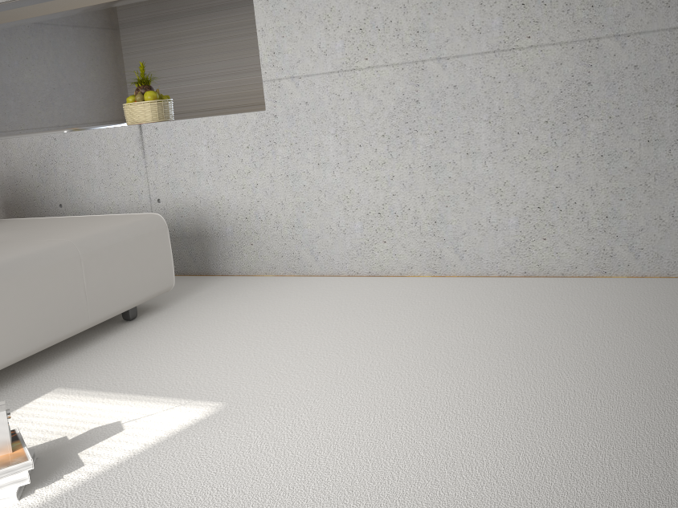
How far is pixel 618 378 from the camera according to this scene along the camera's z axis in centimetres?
246

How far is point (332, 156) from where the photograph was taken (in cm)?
407

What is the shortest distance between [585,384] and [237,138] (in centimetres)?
260

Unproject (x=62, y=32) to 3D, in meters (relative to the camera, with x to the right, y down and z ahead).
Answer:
(-3.38, -2.69, 8.34)

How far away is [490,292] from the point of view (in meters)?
3.58

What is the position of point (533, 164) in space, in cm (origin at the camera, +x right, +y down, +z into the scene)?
(100, -46, 365)

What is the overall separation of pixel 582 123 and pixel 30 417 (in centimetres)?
278

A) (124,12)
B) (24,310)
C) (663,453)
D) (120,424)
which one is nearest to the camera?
(663,453)

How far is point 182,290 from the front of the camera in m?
4.26

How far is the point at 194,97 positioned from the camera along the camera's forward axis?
9067 millimetres

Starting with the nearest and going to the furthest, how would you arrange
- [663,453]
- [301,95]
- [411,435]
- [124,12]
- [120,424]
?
[663,453] < [411,435] < [120,424] < [301,95] < [124,12]

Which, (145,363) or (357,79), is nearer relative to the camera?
(145,363)

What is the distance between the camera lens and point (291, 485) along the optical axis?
6.57ft

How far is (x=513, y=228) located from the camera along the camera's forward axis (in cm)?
377

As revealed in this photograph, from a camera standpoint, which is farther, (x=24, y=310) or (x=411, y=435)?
(x=24, y=310)

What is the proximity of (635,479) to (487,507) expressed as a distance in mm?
388

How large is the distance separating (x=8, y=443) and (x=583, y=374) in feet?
6.09

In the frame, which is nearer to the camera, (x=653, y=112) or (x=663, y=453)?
(x=663, y=453)

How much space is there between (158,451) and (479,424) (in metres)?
0.99

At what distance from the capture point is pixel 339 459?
211cm

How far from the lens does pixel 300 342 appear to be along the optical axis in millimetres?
3143

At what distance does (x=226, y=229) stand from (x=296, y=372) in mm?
1859

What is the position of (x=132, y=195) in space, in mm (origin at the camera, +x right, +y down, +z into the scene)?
(-1376, -390, 4693)
